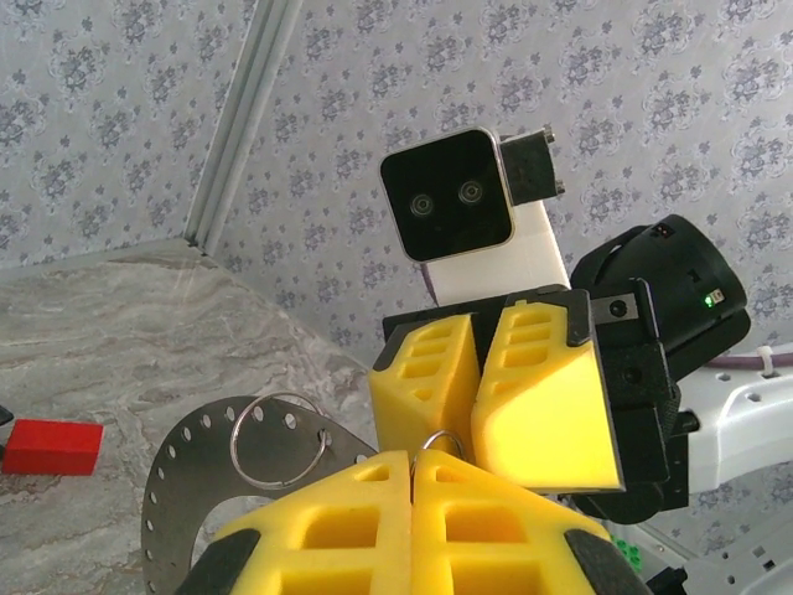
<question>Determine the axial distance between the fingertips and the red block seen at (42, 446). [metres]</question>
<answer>0.209 m</answer>
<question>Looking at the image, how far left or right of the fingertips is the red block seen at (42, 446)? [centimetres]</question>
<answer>27.8 cm to the left</answer>
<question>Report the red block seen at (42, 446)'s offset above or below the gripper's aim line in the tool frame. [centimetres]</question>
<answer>18.8 cm down</answer>
